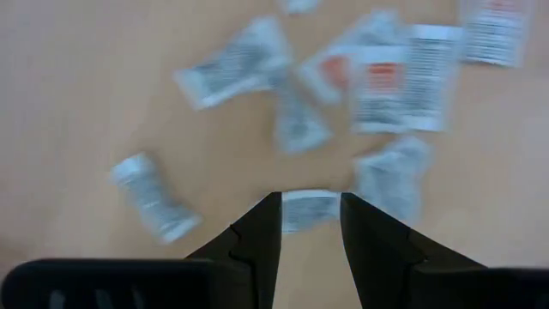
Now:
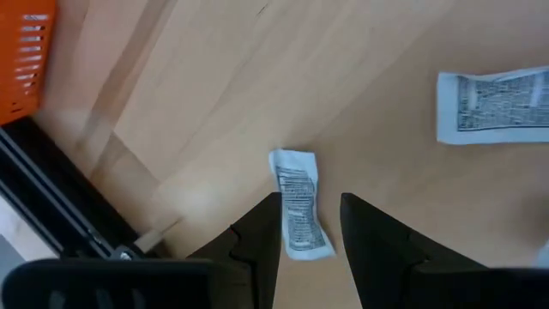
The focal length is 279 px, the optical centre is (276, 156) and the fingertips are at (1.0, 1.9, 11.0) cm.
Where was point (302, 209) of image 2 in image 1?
[154, 196]
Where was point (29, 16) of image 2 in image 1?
out of view
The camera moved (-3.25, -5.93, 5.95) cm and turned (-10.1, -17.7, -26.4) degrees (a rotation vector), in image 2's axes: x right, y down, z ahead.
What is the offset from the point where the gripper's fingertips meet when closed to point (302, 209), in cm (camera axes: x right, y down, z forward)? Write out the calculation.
Match in image 1: (154, 196)
Lens distortion: small
Without the rotation = (154, 196) rotated by (10.1, 17.7, 26.4) degrees = (250, 111)
Shift in y = 111 - 209 = -98 px
Pixels from centre = 111 - 156 = -45 px
Depth = (focal length × move down - pixels from centre × move ahead) / shift = (279 × (-5.93) - (-45) × 5.95) / (-98) = (-1654.47 - (-267.75)) / (-98) = -1386.72 / (-98) = 14.2 cm
Right of the camera = (x - centre x) × depth / focal length = (302 - 276) × 14.2 / 279 = 1.3 cm
Down from the camera = (y - centre y) × depth / focal length = (209 - 156) × 14.2 / 279 = 2.7 cm
Offset = (right, down, depth) - fingertips = (1.3, 2.7, 14.2) - (1.0, 1.9, 11.0) = (0.3, 0.8, 3.2) cm
Is that point where the fingertips would close? no
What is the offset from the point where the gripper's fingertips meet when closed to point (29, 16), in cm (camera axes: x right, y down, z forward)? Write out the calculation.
Match in image 1: out of view, so can't triangulate
Depth ≈ 16.6 cm
Right of the camera ≈ -14.9 cm
Down from the camera ≈ -8.4 cm
Offset = (right, down, depth) - fingertips = (-14.9, -8.4, 16.6) - (1.0, 1.9, 11.0) = (-15.9, -10.3, 5.6) cm
Is that point where the fingertips would close? no
